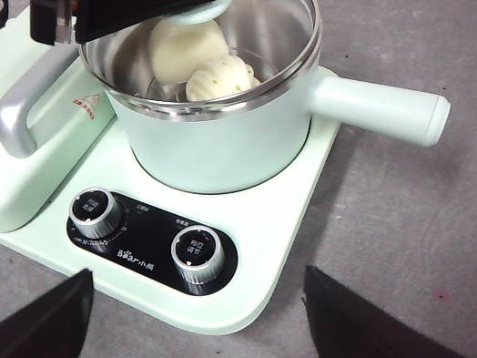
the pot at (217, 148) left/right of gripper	right
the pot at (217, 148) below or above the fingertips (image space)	above
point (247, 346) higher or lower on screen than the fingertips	lower
